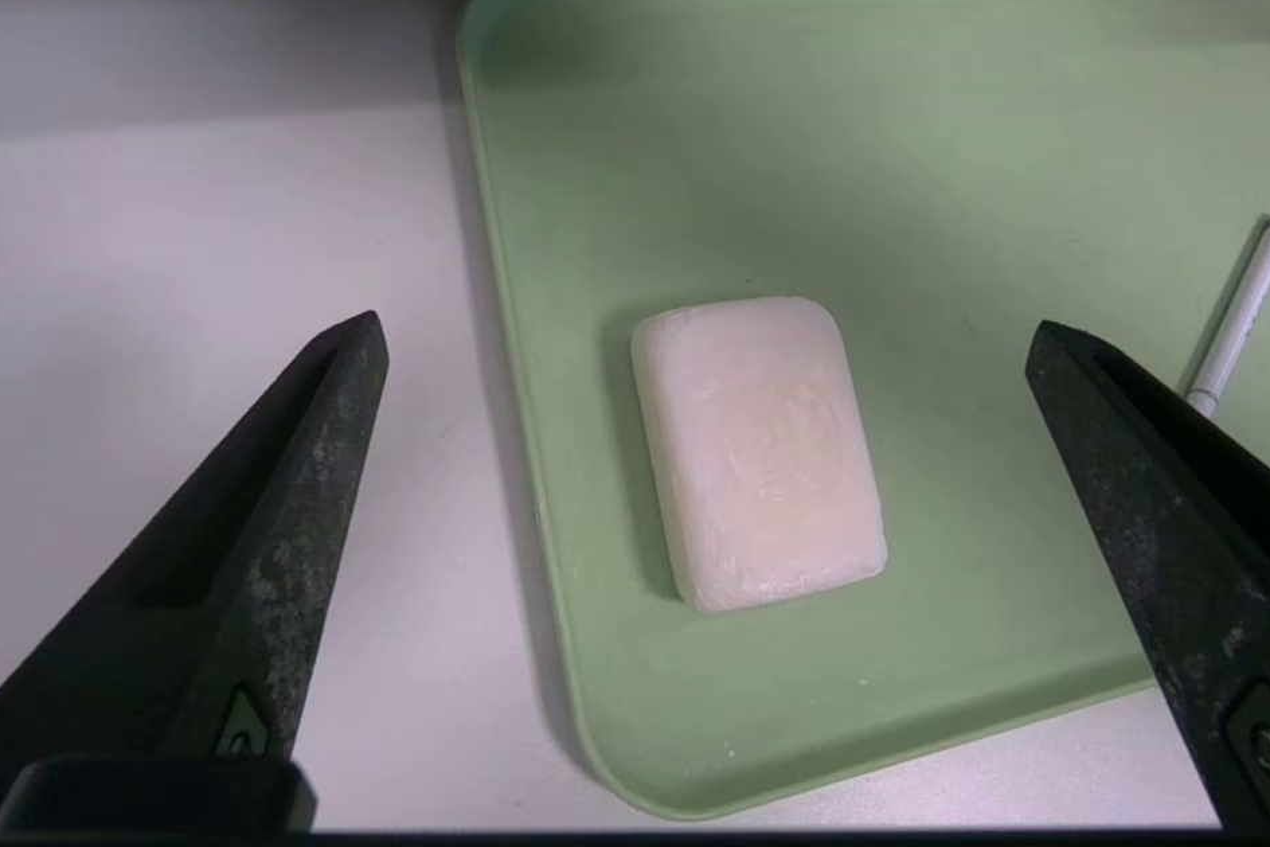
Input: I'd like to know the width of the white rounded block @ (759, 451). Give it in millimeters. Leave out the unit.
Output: 62
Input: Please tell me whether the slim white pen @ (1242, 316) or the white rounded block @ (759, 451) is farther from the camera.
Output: slim white pen
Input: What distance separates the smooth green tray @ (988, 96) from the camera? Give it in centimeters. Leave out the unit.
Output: 32.4
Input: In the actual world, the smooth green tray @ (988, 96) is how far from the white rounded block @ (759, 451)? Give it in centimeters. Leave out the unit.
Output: 17.9
